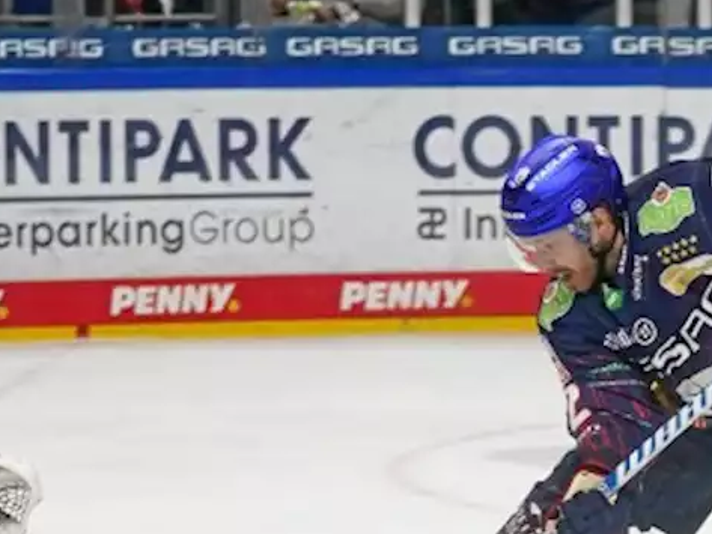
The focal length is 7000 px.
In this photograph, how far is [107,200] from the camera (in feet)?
61.1

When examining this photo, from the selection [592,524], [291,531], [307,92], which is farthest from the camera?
[307,92]

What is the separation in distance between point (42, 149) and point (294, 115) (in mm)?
716

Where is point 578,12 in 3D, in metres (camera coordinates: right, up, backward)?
(0.61, 0.70, -19.27)

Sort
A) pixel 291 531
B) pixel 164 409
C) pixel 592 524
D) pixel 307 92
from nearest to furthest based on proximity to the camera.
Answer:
pixel 592 524
pixel 291 531
pixel 164 409
pixel 307 92

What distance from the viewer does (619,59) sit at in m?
19.1

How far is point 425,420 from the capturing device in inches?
616

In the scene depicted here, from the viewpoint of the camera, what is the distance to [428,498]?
13.6 metres

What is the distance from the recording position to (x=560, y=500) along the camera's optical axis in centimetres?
944

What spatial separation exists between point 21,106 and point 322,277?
3.33 ft

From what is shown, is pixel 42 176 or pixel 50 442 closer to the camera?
pixel 50 442

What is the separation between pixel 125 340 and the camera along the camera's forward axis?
18.5 meters

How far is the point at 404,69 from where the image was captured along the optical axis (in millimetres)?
18980

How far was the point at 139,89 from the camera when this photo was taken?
1867cm

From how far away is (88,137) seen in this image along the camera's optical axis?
61.0 ft

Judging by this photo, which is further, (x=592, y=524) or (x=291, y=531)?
(x=291, y=531)

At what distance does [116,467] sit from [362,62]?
487 centimetres

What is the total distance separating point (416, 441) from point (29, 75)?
3792mm

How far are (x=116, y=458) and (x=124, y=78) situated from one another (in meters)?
4.26

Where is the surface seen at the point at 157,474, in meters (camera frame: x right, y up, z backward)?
(-0.40, -0.42, -14.06)

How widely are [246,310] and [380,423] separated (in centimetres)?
329

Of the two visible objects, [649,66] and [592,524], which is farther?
[649,66]

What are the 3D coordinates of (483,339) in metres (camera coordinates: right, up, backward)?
(0.34, -0.19, -18.76)
